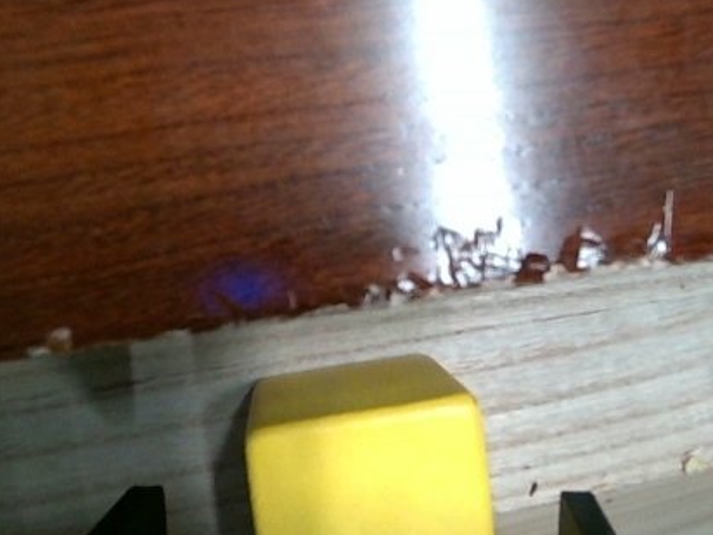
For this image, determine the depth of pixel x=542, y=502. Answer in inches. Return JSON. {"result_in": 7.8}
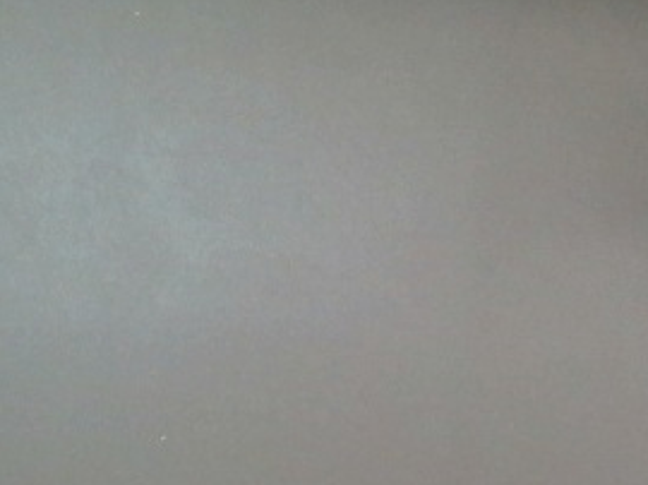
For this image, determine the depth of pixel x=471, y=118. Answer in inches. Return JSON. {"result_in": 22.2}
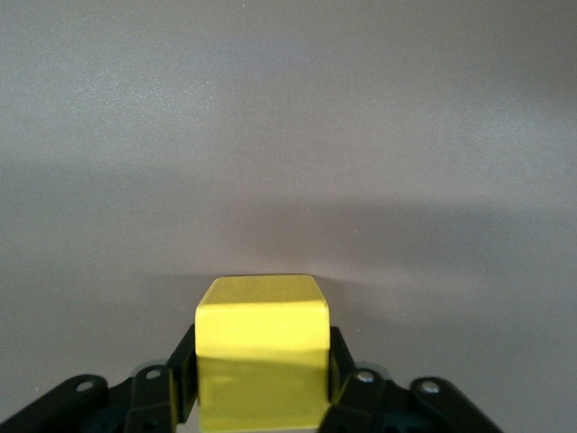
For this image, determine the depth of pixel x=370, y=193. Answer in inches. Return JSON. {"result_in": 6.7}
